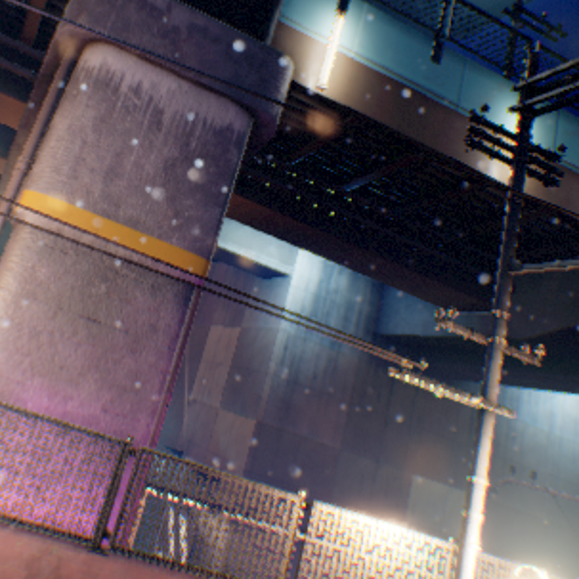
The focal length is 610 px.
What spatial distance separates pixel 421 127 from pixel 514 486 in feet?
55.7

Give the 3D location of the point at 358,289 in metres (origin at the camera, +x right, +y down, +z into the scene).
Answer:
(2.28, -0.20, 23.27)

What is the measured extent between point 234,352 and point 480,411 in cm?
1506

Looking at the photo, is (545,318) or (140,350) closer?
(140,350)

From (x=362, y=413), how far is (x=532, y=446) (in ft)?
24.6

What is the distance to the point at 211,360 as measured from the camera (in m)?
25.5

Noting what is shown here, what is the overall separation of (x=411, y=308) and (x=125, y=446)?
1566cm

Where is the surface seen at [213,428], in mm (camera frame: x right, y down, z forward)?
(-2956, 4847, 23408)

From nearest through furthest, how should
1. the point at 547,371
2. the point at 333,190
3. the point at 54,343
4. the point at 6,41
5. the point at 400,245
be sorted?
1. the point at 54,343
2. the point at 6,41
3. the point at 333,190
4. the point at 400,245
5. the point at 547,371

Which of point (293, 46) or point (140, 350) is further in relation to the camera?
point (293, 46)

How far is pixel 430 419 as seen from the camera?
24431 millimetres

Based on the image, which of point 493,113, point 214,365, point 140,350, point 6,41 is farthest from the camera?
point 214,365

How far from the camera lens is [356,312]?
23.1 m

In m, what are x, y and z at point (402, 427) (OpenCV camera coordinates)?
(3.61, 4.47, 23.80)

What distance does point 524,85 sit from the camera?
10597mm

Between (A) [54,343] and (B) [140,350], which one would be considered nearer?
(A) [54,343]

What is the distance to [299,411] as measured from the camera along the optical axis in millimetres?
21796

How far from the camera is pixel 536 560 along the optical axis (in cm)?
2628

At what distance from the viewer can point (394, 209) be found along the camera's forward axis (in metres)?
17.2

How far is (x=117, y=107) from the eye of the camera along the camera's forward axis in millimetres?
9385

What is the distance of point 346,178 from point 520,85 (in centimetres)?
610

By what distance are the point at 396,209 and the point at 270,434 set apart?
28.5 ft

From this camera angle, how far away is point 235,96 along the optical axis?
10396mm
